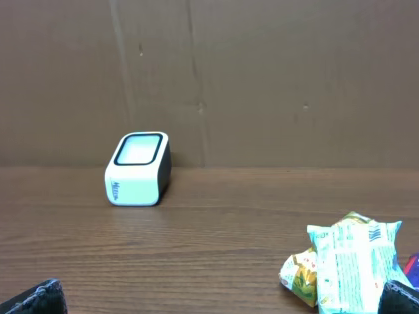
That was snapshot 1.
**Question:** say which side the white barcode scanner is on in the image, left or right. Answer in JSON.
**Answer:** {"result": "left"}

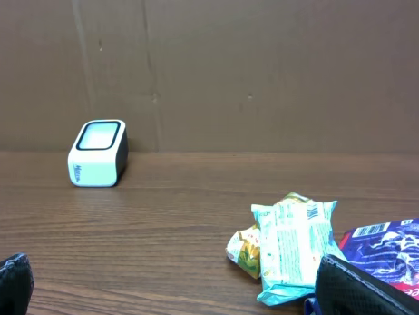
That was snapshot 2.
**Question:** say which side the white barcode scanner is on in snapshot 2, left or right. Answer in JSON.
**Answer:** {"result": "left"}

